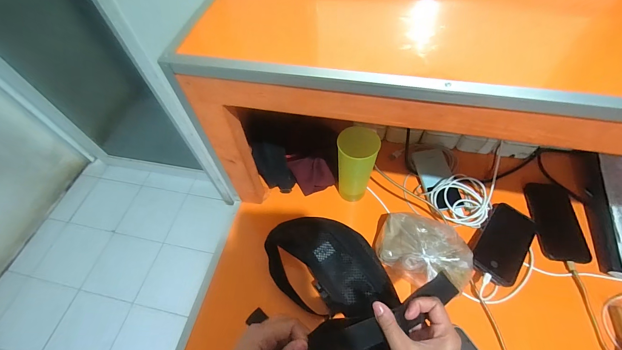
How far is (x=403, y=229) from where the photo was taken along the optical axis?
51.8 centimetres

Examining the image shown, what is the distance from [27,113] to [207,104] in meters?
1.893

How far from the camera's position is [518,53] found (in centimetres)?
74.3

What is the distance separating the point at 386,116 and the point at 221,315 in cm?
44.3

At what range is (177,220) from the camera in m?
1.671

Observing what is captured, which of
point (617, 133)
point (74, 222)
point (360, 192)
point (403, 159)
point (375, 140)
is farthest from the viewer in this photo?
point (74, 222)

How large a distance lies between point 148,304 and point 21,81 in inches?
53.23

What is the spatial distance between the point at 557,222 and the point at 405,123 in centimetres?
47.7

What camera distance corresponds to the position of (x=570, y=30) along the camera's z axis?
635mm

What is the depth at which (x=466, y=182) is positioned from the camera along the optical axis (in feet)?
2.015

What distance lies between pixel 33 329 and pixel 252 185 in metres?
1.693

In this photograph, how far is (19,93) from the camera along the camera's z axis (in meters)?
1.533

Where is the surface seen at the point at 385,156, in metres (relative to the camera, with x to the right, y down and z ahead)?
(0.177, -0.043, 0.683)

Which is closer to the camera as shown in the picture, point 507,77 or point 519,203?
point 519,203

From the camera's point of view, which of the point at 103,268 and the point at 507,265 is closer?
the point at 507,265

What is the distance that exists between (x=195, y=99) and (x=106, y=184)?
1891mm

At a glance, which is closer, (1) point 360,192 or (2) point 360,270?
(2) point 360,270

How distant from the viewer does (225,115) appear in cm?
40.0

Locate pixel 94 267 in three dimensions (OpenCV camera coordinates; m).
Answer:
(-1.178, 0.502, 1.563)

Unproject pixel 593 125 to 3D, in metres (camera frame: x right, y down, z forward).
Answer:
(0.287, -0.050, 0.292)

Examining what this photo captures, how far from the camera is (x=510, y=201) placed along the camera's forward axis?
61.9cm

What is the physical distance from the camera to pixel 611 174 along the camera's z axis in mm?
600

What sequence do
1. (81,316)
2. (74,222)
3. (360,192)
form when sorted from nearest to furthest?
1. (360,192)
2. (81,316)
3. (74,222)
